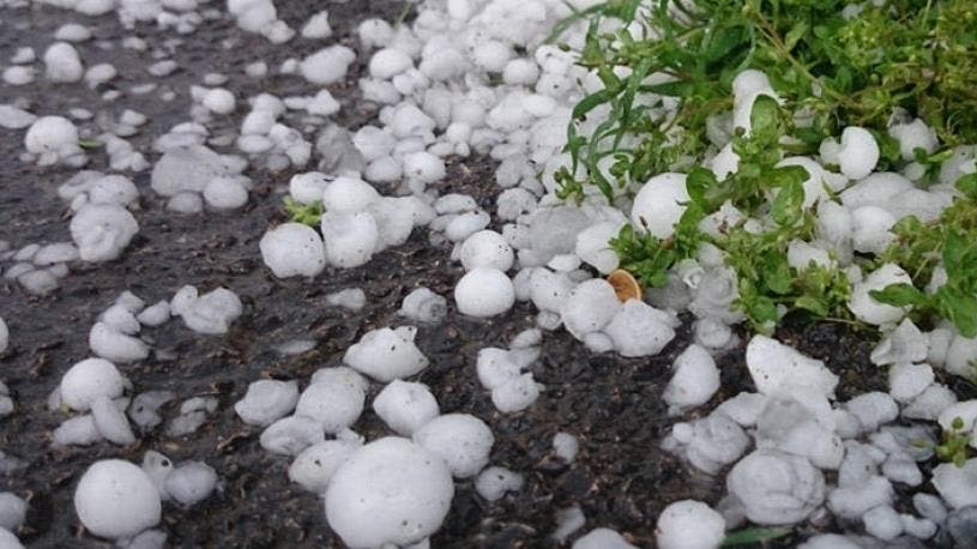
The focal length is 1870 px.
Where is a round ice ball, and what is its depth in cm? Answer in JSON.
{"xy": [116, 500], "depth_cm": 34.8}
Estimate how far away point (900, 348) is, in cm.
37.6
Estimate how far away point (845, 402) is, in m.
0.371
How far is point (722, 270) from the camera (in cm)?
39.1
